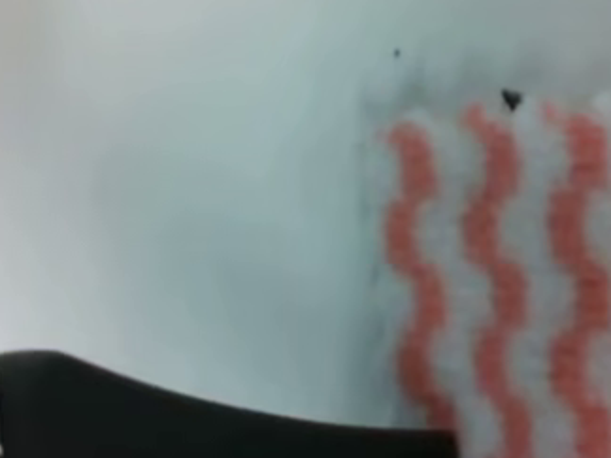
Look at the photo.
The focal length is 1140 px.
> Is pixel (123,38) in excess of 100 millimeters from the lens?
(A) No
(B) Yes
B
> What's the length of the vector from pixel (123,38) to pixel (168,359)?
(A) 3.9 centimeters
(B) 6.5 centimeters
B
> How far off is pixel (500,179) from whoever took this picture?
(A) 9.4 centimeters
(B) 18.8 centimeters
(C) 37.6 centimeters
B
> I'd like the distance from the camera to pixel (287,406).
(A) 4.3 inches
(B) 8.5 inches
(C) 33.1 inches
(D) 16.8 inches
B
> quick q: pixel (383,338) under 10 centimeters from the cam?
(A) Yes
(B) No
B
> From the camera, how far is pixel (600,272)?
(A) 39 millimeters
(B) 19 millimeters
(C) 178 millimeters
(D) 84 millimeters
C
